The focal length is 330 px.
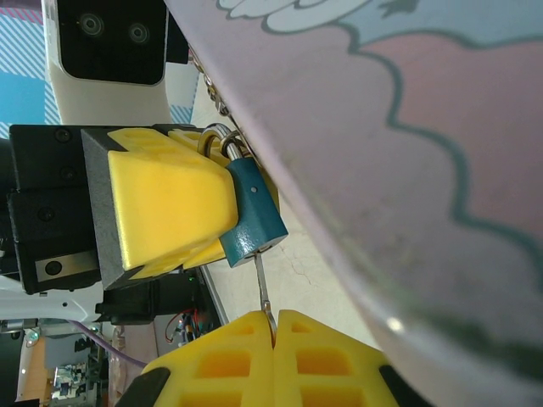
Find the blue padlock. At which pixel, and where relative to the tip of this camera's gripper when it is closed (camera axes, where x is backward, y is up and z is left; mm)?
(253, 216), offset (5, 32, 5)

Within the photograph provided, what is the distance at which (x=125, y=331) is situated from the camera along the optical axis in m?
0.787

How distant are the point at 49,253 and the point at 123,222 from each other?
0.228 feet

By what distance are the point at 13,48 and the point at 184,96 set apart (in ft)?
0.934

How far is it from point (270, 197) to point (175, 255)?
0.033m

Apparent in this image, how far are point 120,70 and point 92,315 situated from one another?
0.372 metres

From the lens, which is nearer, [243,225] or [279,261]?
[243,225]

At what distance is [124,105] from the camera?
0.495 feet

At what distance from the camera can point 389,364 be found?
0.202 feet

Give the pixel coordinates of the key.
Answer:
(262,288)

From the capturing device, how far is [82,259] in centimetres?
14.5

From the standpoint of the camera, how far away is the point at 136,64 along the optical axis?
0.144 m

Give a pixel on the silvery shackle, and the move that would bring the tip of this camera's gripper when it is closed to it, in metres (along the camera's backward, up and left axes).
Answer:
[235,152], offset (-0.002, 0.050, 0.011)

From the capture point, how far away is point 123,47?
0.452 feet

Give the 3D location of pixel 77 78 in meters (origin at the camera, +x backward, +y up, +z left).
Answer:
(-0.135, 0.052, 0.078)

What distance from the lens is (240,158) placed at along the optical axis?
91mm

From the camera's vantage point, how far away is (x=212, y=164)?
3.66 inches

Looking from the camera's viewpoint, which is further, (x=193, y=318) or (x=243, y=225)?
(x=193, y=318)

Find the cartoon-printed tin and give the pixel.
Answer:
[407,169]

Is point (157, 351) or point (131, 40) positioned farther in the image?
point (157, 351)

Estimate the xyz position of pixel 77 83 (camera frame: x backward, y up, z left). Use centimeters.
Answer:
(-13.7, 5.0, 7.9)
